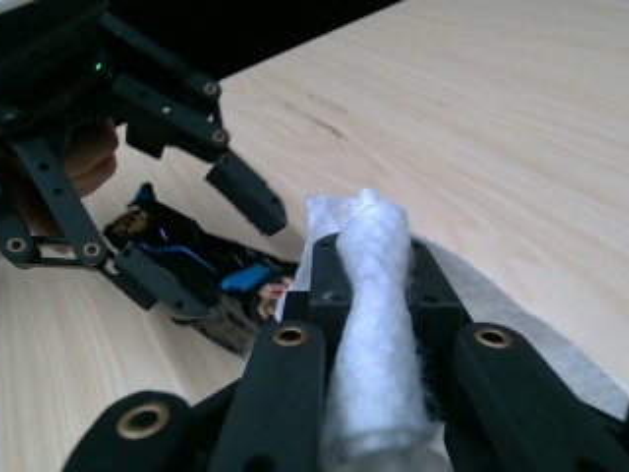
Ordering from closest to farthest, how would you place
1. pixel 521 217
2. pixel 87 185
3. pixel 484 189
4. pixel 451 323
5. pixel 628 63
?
pixel 451 323
pixel 87 185
pixel 521 217
pixel 484 189
pixel 628 63

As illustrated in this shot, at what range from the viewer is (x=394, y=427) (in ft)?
0.20

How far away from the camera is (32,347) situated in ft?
0.78

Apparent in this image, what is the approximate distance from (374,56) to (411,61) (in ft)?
0.15

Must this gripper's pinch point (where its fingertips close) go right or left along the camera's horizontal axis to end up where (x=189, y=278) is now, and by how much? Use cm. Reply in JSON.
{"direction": "left", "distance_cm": 5.8}

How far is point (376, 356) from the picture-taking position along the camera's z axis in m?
0.07

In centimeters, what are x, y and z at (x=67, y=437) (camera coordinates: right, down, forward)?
(-11.1, 9.1, 19.4)

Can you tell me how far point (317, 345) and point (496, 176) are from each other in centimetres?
23.4

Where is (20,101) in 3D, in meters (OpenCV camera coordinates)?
(-0.105, -0.048, 0.153)

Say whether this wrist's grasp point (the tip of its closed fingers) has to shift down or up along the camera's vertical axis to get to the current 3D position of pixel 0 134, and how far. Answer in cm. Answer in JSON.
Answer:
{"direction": "up", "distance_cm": 4.2}

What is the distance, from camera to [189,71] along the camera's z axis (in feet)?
0.61

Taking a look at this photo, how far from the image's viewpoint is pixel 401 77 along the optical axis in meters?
0.38

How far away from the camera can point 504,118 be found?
306 millimetres

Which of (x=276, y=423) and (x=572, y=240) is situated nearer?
(x=276, y=423)

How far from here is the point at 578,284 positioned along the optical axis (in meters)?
0.20

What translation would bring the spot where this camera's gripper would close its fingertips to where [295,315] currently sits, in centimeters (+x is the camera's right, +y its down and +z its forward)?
(-1.5, 0.9, -2.6)

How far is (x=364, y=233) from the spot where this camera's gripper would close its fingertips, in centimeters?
2.2

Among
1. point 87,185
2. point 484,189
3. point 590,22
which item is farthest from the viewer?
point 590,22

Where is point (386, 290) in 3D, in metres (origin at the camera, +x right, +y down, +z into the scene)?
(0.014, 0.010, 0.081)

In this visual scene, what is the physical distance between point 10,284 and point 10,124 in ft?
0.57

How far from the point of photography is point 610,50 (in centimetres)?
34.7

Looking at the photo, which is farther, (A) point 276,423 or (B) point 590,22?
(B) point 590,22

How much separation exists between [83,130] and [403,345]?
0.584 feet

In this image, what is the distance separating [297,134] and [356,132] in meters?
0.05

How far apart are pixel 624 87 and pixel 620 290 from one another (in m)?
0.19

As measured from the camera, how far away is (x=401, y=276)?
8.6 centimetres

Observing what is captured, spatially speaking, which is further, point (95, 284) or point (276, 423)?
point (95, 284)
